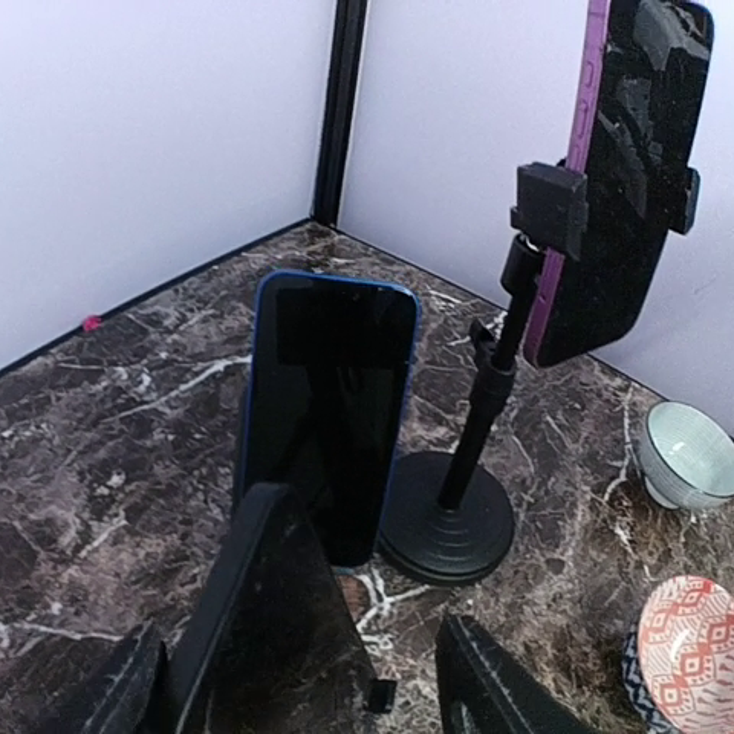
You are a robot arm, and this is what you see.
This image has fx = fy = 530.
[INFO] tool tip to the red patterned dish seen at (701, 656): 360 millimetres.
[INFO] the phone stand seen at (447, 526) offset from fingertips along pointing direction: 203 millimetres.
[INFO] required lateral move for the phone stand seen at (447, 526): Right.
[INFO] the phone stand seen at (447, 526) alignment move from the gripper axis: 101 millimetres right, then 148 millimetres down.
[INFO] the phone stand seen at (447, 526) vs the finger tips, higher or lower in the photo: Higher.
